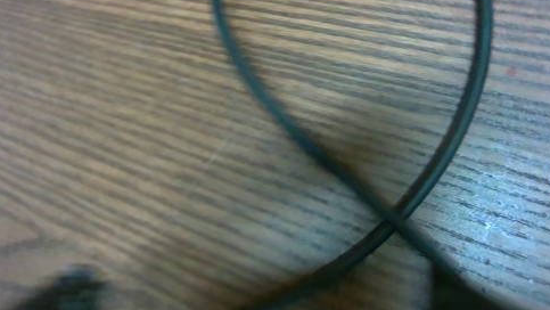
From where the picture was taken, the spot at pixel (145, 221) is about 12.9 cm away.
The difference in camera distance, the spot at pixel (140, 50) minus the spot at pixel (198, 302), is 2.0 cm.
The direct distance between the spot at pixel (198, 302) and the spot at pixel (145, 221) works out to 3.3 cm.
The spot at pixel (387, 173) appears at a camera distance of 11.1 cm.
The distance from the spot at pixel (387, 173) to the spot at pixel (125, 185) is 9.1 cm.
